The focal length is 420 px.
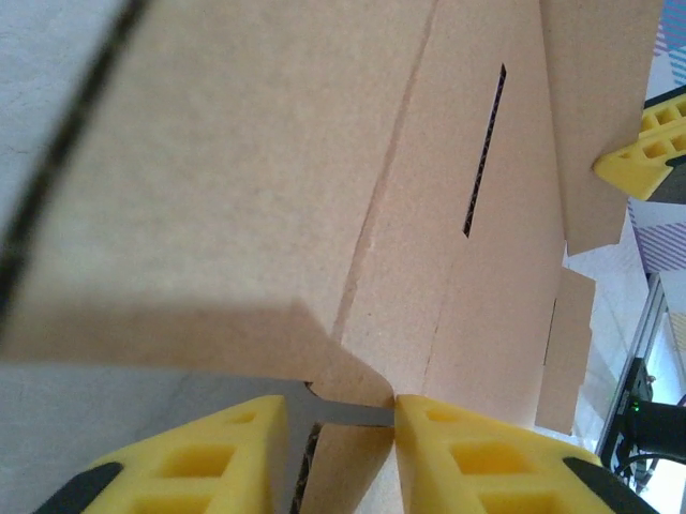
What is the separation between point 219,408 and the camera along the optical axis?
0.635 ft

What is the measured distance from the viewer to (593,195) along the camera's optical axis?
0.29 m

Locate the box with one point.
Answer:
(235, 161)

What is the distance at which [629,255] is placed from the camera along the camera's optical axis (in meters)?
0.64

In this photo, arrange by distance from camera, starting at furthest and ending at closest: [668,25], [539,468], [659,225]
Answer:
[659,225], [668,25], [539,468]

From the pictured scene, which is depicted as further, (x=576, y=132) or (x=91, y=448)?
(x=576, y=132)

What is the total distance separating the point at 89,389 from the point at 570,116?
27.4cm

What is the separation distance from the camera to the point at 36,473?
0.484ft

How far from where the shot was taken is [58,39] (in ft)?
0.54

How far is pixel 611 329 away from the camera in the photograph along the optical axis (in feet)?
1.82

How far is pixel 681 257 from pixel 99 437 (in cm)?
85.9

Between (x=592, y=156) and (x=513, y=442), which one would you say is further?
(x=592, y=156)

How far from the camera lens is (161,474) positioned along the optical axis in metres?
0.06

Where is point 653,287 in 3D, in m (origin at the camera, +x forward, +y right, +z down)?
(0.715, 0.543, 0.050)

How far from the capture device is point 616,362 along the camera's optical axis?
0.56 m

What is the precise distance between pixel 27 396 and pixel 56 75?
121 mm

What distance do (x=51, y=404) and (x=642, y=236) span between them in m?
0.85

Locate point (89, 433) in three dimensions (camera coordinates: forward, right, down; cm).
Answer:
(15.9, -9.4, 6.7)
